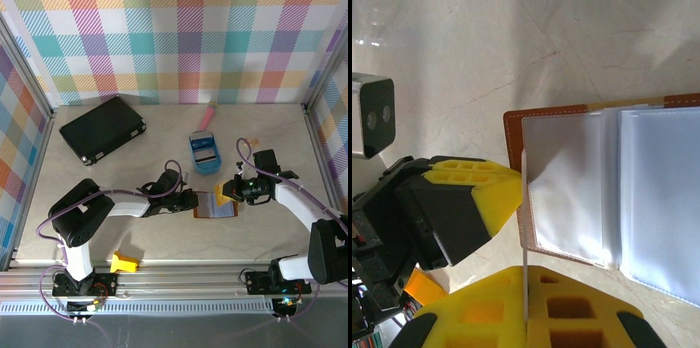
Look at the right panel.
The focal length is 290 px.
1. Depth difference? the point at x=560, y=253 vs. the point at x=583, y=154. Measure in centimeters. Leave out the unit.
3.5
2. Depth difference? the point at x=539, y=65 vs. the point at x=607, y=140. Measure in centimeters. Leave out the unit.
3.3
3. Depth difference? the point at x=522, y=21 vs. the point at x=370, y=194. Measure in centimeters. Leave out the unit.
3.7
